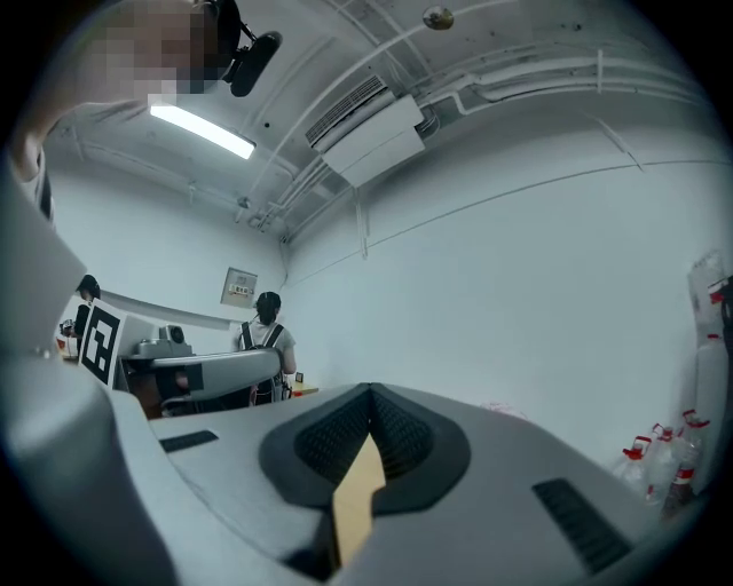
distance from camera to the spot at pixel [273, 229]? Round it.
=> Maybe 278 centimeters.
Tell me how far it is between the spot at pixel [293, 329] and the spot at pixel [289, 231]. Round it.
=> They're about 173 centimeters apart.
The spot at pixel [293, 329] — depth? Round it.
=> The depth is 230 centimeters.
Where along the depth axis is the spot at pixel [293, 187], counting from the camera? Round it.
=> The spot at pixel [293, 187] sits about 200 centimeters away.
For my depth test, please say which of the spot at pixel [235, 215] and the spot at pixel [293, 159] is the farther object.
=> I think the spot at pixel [235, 215].
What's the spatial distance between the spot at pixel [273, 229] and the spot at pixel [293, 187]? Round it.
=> ~108 centimeters
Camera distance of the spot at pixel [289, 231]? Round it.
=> Approximately 285 centimeters.
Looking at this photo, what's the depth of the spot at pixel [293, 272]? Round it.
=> 272 centimeters from the camera.
